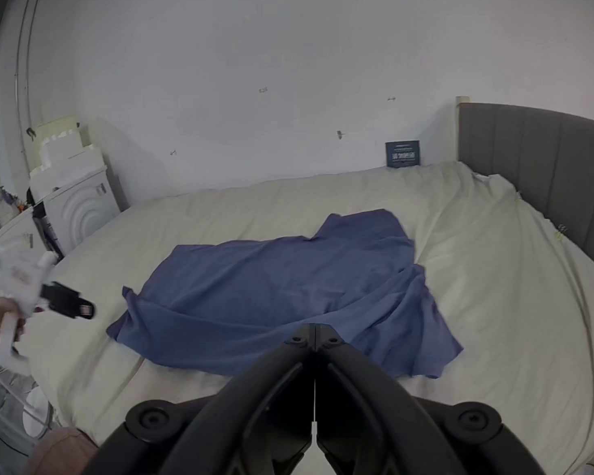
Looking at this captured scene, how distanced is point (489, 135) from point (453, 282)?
63.9 centimetres

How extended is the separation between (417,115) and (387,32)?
0.44 meters

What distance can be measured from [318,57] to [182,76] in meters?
0.75

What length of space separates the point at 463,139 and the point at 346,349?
109.7cm

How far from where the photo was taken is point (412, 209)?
56.7cm

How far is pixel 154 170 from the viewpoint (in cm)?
129.3

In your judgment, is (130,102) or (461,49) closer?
(461,49)

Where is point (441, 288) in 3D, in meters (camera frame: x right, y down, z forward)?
(0.242, 0.089, 0.332)

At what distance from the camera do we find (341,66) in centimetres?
85.5

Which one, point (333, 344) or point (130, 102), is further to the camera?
point (130, 102)

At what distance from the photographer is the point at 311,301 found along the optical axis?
1.198ft

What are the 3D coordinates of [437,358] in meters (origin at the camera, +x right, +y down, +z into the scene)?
(0.169, 0.153, 0.224)

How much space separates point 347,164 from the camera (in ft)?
3.59

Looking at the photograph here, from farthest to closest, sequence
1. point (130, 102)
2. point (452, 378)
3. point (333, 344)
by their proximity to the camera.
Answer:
1. point (130, 102)
2. point (452, 378)
3. point (333, 344)

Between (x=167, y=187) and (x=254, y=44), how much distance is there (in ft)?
3.30

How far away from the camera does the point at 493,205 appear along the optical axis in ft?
1.49

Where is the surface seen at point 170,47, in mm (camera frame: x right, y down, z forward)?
(-748, -1046, 874)

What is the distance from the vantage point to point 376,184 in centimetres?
80.6

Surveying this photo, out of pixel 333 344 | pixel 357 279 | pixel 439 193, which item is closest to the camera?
pixel 333 344

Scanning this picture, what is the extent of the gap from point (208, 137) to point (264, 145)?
13.21 inches

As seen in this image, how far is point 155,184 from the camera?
4.409 ft

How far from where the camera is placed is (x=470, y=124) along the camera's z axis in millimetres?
686

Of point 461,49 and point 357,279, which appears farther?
point 461,49
